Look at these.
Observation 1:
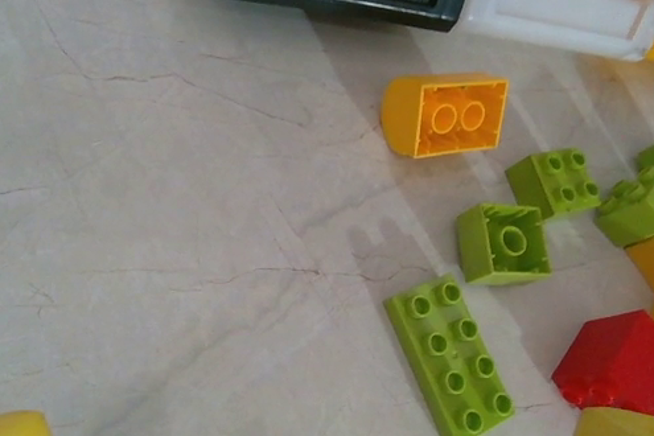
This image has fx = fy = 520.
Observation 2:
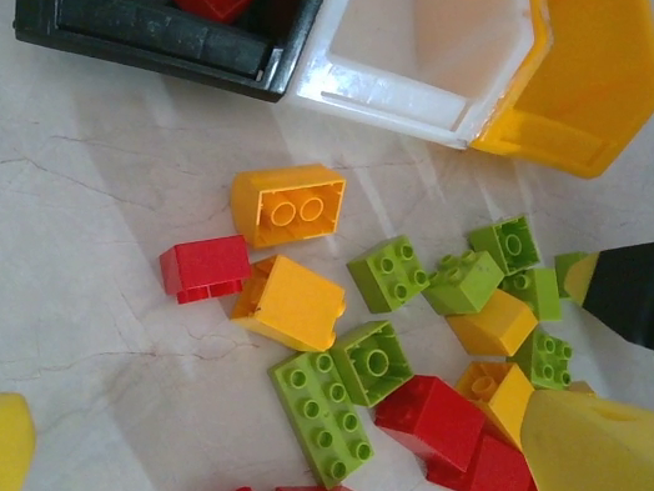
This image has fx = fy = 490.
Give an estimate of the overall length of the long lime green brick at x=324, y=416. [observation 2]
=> I make the long lime green brick at x=324, y=416 about 2.4 in.
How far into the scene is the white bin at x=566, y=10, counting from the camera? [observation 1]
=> Looks like 10.0 in.
